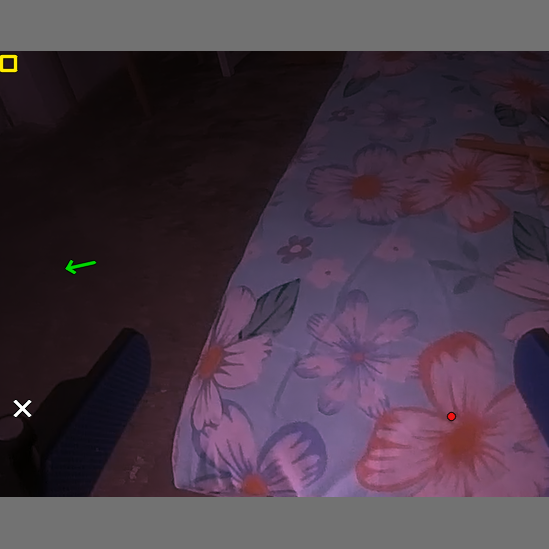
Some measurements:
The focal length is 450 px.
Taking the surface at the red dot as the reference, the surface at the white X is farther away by 59.6 centimeters.
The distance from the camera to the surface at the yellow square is 121.7 centimeters.
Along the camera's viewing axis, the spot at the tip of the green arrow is 94.3 centimeters out.
